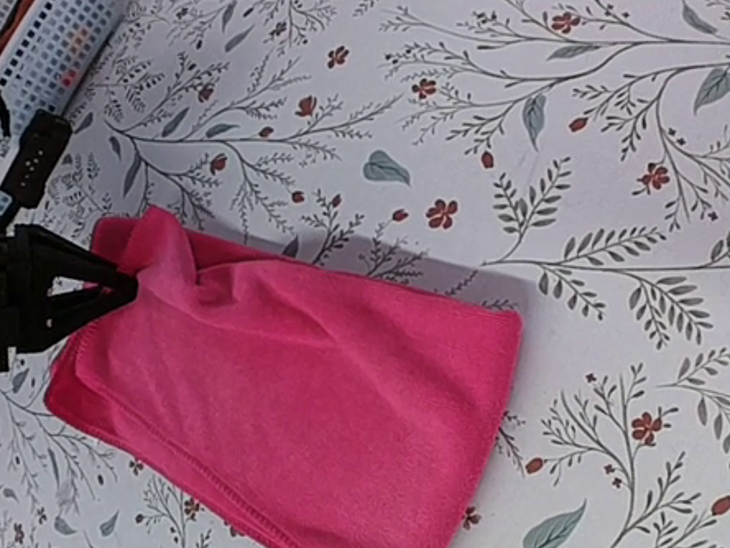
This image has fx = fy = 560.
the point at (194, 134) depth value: 39.5 cm
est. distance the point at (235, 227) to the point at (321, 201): 6.3 cm
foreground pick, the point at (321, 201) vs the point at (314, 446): the point at (314, 446)
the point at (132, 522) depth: 31.9 cm
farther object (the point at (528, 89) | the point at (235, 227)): the point at (235, 227)
